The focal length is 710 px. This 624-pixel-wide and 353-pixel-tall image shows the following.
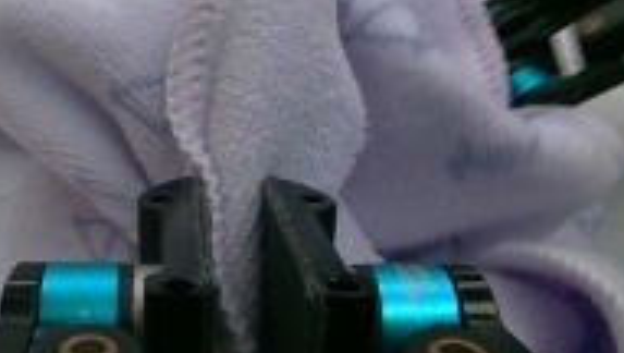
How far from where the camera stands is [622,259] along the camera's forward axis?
244 millimetres

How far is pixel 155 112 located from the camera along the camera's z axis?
4.80 inches

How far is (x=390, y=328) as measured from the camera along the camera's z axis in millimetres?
83

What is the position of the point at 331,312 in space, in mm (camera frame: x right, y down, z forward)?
(2, 15, 79)

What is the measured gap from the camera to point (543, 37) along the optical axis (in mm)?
233

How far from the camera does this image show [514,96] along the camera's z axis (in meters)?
0.225

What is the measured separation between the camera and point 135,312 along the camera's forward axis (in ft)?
0.262

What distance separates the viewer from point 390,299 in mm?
85

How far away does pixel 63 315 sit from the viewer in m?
0.079

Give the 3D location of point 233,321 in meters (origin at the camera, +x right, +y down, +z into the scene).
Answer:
(-0.011, 0.020, 0.095)

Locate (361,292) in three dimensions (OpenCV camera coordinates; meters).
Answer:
(0.005, 0.013, 0.080)

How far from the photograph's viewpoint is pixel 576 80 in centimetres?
22.4
